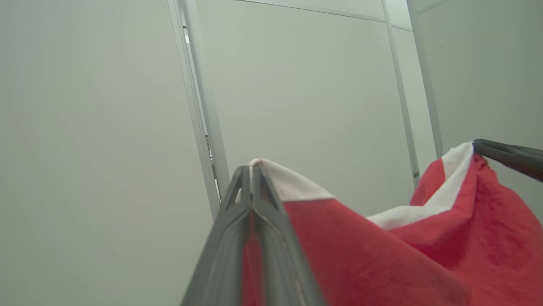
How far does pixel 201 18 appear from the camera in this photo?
65.7cm

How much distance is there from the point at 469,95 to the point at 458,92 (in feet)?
0.157

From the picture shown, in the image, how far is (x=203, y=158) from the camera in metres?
0.652

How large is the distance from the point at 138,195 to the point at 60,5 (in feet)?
1.514

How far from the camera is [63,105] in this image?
0.478 metres

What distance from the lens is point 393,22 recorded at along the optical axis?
117.1 centimetres

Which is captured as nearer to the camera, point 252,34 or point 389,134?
point 252,34

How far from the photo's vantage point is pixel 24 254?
0.420 meters

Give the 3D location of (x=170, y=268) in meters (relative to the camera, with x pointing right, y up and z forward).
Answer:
(-0.254, -0.290, 0.579)

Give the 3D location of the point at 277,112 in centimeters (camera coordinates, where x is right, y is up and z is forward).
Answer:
(2.0, 13.4, 79.2)

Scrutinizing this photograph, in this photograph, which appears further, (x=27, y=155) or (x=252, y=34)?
(x=252, y=34)

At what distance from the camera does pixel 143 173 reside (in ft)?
1.841

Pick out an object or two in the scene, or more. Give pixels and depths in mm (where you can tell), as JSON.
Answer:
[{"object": "metal post", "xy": [197, 92], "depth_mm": 648}, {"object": "garment", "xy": [382, 263]}]

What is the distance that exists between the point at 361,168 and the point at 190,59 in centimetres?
77.0

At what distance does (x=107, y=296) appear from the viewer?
19.50 inches

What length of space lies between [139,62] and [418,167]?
129.2cm

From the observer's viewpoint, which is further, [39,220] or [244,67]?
[244,67]

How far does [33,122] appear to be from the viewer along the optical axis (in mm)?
446
